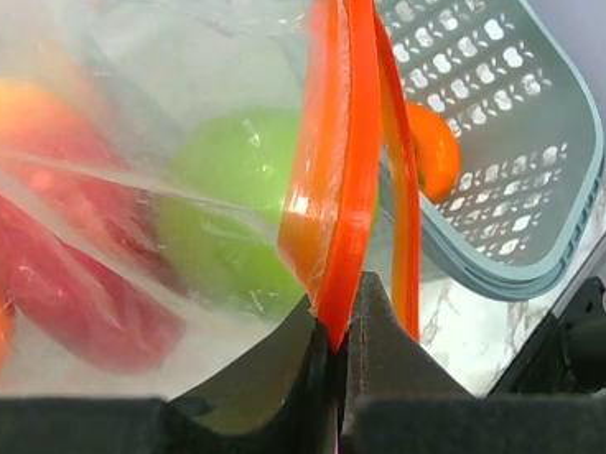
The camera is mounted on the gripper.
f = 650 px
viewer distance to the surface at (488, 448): 3.1cm
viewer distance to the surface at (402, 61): 46.0cm
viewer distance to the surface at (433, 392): 7.9cm
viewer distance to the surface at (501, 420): 3.2cm
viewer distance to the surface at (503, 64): 41.8cm
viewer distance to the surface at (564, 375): 56.4cm
